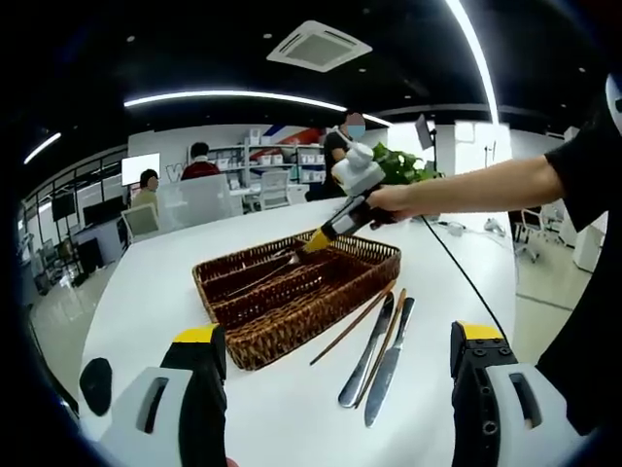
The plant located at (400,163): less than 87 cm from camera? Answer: yes
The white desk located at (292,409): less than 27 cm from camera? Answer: yes
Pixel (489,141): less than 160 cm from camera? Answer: no
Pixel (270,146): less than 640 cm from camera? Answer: yes
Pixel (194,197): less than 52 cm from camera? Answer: no
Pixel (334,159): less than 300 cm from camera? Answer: yes
